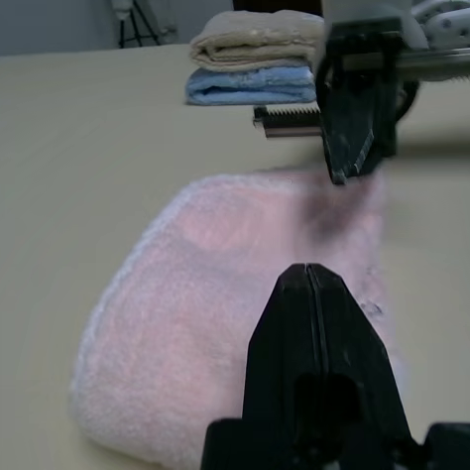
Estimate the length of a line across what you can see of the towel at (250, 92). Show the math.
Actual span ≈ 3.8 cm
Endpoints: (250, 72), (251, 105)
Span in the image = √((251 - 250)² + (105 - 72)²) = 33 px
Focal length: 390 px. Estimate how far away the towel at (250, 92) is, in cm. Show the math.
Distance = focal length · actual span / span in the image = 390 · 3.8 / 33 = 44.9 cm
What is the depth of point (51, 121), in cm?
52.0
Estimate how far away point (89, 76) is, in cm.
67.2
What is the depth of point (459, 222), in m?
0.275
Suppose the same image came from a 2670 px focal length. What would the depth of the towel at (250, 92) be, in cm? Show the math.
Distance = focal length · actual span / span in the image = 2670 · 3.8 / 33 = 307.5 cm
